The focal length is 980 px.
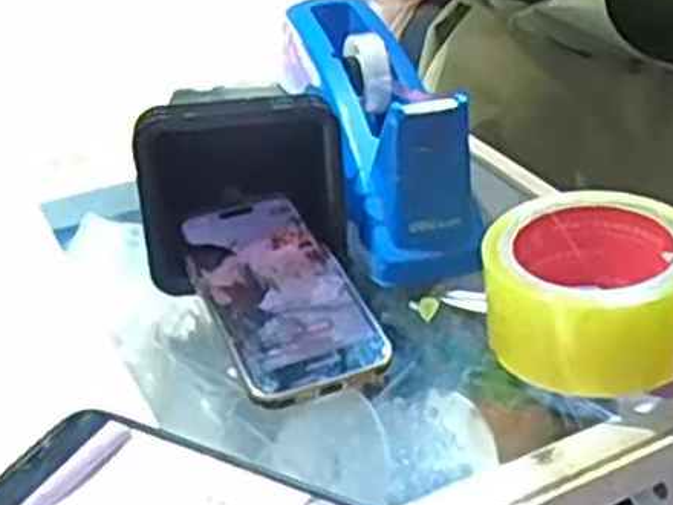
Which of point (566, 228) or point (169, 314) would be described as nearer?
point (566, 228)

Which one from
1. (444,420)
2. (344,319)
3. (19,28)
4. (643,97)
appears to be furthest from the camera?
(19,28)

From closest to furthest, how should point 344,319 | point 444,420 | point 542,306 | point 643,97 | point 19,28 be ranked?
point 542,306 < point 344,319 < point 444,420 < point 643,97 < point 19,28

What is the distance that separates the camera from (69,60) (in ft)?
3.572

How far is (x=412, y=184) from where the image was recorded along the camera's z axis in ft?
1.718

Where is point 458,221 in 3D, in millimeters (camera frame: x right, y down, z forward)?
(67, -17, 538)

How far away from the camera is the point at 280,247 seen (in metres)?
0.534

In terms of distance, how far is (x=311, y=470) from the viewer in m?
0.485

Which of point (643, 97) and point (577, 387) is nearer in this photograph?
point (577, 387)

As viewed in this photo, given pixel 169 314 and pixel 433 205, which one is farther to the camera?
pixel 169 314

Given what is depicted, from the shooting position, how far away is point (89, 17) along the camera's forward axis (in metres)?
1.135

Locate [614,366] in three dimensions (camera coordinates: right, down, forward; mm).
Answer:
(124, 51, 432)

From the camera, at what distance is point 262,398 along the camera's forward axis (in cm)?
45.2

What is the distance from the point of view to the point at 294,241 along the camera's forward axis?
0.537 meters

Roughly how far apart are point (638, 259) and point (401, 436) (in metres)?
0.153

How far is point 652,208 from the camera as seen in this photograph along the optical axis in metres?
0.470

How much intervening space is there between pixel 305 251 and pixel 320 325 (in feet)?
0.190

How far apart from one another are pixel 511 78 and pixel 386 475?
41.7cm

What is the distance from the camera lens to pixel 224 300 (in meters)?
0.503

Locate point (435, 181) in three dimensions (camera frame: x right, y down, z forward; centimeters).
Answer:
(5.3, -3.8, 52.6)

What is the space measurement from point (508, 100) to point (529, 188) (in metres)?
0.183

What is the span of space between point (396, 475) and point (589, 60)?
1.358 feet

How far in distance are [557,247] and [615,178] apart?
1.118ft
